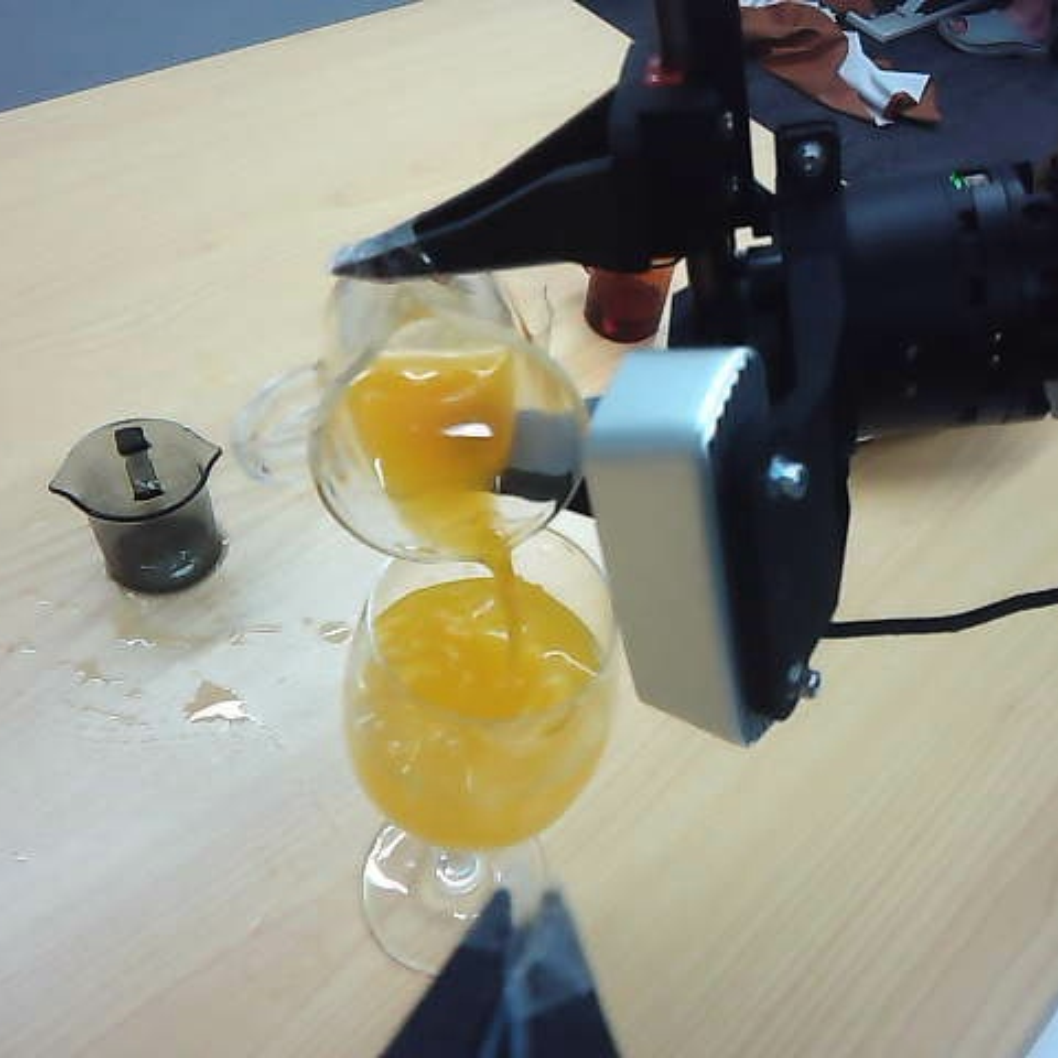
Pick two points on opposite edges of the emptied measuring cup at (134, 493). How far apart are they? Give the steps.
True span ~ 7.9 cm
Opposite edges: (133, 419), (137, 589)
Span in the image = sqrt((137 - 133)**2 + (589 - 419)**2) = 170 px
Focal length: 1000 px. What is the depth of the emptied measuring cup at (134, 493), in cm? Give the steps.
Depth = focal length * true span / span in the image = 1000 * 7.9 / 170 = 46.5 cm
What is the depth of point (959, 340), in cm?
21.2
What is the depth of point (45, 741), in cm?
42.0
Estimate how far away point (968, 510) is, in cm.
59.1
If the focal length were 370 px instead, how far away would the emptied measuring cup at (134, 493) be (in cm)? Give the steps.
Depth = focal length * true span / span in the image = 370 * 7.9 / 170 = 17.2 cm
